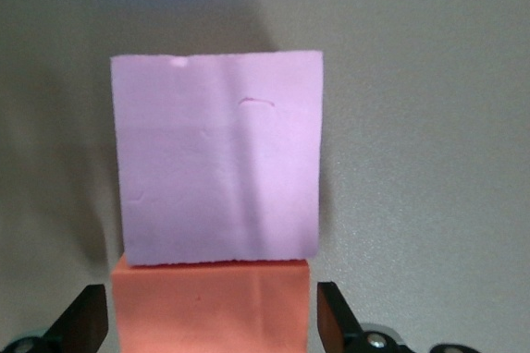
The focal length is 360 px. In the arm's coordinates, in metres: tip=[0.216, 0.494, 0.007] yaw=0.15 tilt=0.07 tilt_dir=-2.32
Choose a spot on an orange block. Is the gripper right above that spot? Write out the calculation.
Orange block: pixel (212, 320)
Going straight down, the gripper lands at: (212, 287)
Gap right in the image ≈ 0.006 m
Gap up in the image ≈ 0.016 m, ignoring height (the point only appears below the landing spot because of the viewpoint)
Image right, in the arm's axes = (cos(yaw), sin(yaw)) = (cos(0.15), sin(0.15)) = (0.989, 0.149)
Image up, in the arm's axes = (-sin(yaw), cos(yaw)) = (-0.149, 0.989)
Move = gap right * image right + gap up * image up = 0.006 * (0.989, 0.149) + 0.016 * (-0.149, 0.989) = (0.004, 0.017) m
Target = tip + move = (0.216, 0.494) + (0.004, 0.017) = (0.220, 0.511) m
Length of the move = sqrt(0.004^2 + 0.017^2) = 0.017 m
Lined up (within 0.02 m)? 0.017 < 0.02, so yes
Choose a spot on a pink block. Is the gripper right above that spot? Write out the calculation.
Pink block: pixel (218, 132)
Going straight down, the gripper lands at: (212, 287)
Gap right in the image ≈ 0.008 m
Gap up in the image ≈ 0.076 m
Image right, in the arm's axes = (cos(yaw), sin(yaw)) = (cos(0.15), sin(0.15)) = (0.989, 0.149)
Image up, in the arm's axes = (-sin(yaw), cos(yaw)) = (-0.149, 0.989)
Move = gap right * image right + gap up * image up = 0.008 * (0.989, 0.149) + 0.076 * (-0.149, 0.989) = (-0.003, 0.076) m
Target = tip + move = (0.216, 0.494) + (-0.003, 0.076) = (0.213, 0.570) m
Length of the move = sqrt((-0.003)^2 + 0.076^2) = 0.076 m
Lined up (within 0.02 m)? 0.076 >= 0.02, so no
